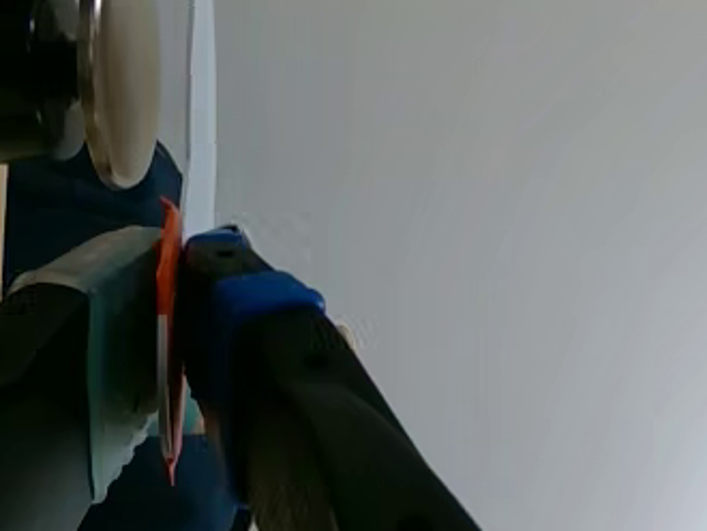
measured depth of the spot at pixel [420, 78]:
911 mm
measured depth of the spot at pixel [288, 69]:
895 mm
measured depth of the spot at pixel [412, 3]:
865 mm
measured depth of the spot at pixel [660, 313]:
1105 mm
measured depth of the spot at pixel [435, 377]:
1153 mm
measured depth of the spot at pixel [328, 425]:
81 mm
